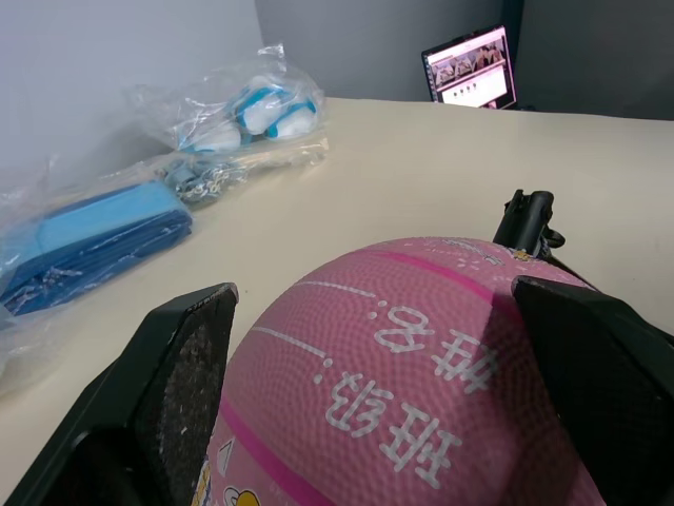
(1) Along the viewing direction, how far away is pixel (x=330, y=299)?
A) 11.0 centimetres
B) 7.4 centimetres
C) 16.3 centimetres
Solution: A
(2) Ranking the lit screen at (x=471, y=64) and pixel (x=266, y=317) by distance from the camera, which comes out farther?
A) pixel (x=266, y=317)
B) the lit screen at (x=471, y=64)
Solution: B
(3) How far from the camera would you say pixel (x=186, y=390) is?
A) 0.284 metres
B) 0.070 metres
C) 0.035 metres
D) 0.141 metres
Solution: B
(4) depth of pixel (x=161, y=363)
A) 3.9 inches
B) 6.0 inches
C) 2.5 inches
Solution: C
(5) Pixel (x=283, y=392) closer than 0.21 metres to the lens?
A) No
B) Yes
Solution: B
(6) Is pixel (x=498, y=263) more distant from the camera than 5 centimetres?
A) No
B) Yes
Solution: B
